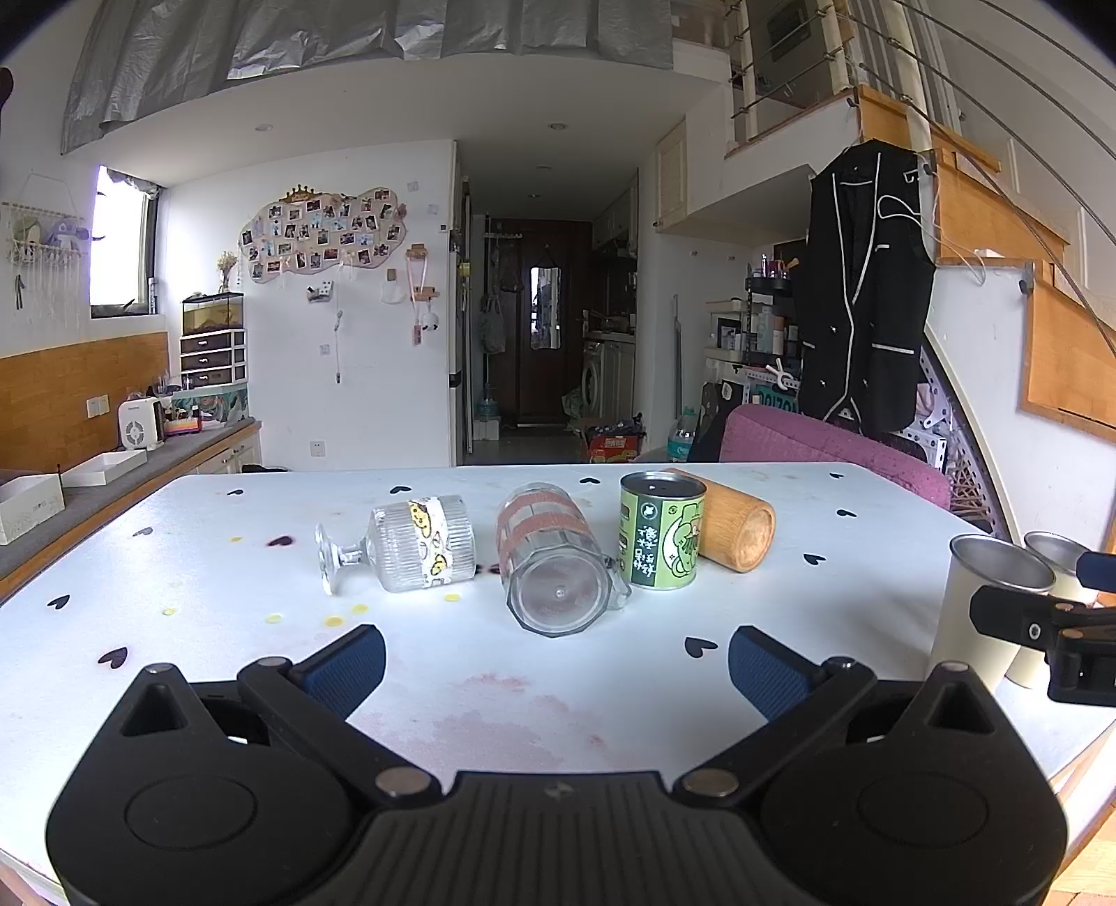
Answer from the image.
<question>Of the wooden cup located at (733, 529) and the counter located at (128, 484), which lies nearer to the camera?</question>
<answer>The wooden cup</answer>
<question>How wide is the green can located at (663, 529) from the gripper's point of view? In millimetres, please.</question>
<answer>About 66 millimetres</answer>
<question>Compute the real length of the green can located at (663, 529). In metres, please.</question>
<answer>About 0.102 metres</answer>
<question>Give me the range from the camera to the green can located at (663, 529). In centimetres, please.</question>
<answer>About 40.1 centimetres</answer>
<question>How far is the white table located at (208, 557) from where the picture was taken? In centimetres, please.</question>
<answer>About 43.8 centimetres</answer>
